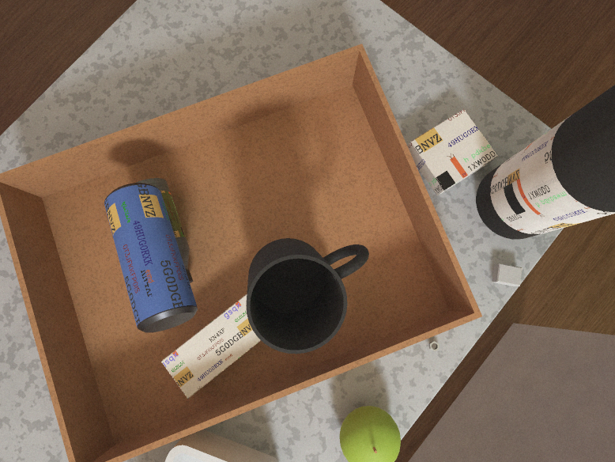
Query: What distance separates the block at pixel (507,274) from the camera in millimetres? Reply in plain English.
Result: Looking through the camera, the block at pixel (507,274) is about 463 mm away.
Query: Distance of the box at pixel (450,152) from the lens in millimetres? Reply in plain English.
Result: The range from the camera to the box at pixel (450,152) is 472 mm.
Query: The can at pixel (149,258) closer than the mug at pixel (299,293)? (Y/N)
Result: Y
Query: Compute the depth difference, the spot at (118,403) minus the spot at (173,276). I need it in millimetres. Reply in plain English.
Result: The depth gap between the spot at (173,276) and the farther spot at (118,403) is 83 mm.
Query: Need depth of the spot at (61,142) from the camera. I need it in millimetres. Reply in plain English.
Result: By my estimate, the spot at (61,142) is 505 mm from the camera.
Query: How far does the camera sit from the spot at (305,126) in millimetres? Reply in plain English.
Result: The estimated depth of the spot at (305,126) from the camera is 503 mm.
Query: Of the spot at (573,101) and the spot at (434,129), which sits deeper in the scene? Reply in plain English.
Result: Comparing how far the spot at (573,101) and the spot at (434,129) are from the camera, the farther is the spot at (573,101).
